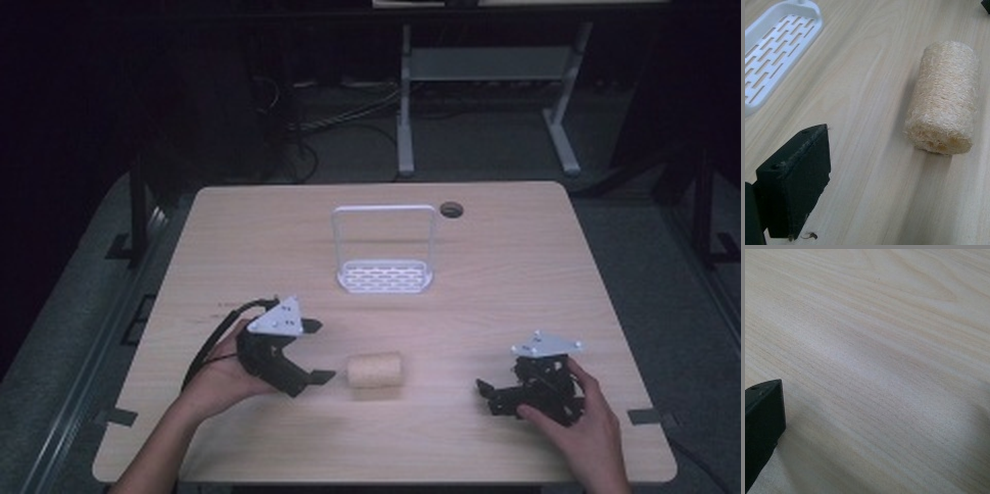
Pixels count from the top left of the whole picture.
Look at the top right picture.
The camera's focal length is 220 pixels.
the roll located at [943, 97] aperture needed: 4.4 cm
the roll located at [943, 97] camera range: 14.4 cm
